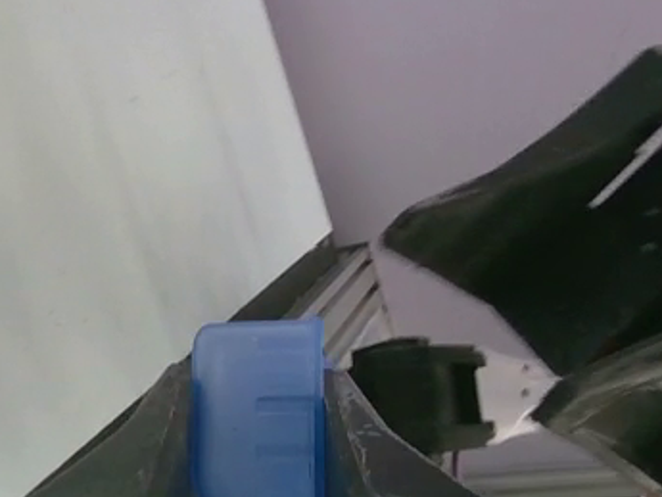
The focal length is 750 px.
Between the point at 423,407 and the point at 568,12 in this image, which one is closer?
the point at 423,407

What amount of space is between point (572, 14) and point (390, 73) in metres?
0.173

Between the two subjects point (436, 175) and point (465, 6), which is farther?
point (436, 175)

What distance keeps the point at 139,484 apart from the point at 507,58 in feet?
2.294

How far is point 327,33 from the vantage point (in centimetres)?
76.8

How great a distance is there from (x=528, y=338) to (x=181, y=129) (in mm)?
333

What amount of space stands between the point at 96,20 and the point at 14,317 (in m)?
0.206

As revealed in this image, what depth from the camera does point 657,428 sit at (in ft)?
0.705

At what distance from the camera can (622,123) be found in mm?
248

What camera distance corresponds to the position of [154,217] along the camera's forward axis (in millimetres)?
468

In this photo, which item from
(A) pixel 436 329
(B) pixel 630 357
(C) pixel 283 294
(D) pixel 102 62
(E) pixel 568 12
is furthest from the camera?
(A) pixel 436 329

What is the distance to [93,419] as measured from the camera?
1.240ft

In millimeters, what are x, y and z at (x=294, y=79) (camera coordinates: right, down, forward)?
(-40, -175, 789)

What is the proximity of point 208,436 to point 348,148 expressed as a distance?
0.688 metres

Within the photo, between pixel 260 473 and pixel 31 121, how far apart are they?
31.6 cm

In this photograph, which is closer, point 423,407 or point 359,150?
point 423,407

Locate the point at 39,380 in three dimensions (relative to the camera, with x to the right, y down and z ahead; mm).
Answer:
(-141, 64, 348)

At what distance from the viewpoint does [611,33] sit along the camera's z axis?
69.7 centimetres

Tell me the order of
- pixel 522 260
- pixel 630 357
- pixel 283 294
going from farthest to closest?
1. pixel 283 294
2. pixel 522 260
3. pixel 630 357

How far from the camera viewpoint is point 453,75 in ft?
2.446

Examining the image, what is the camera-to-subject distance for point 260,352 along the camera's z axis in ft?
0.413

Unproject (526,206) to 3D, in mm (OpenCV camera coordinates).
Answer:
(60, -13, 240)

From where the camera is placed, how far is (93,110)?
433 millimetres
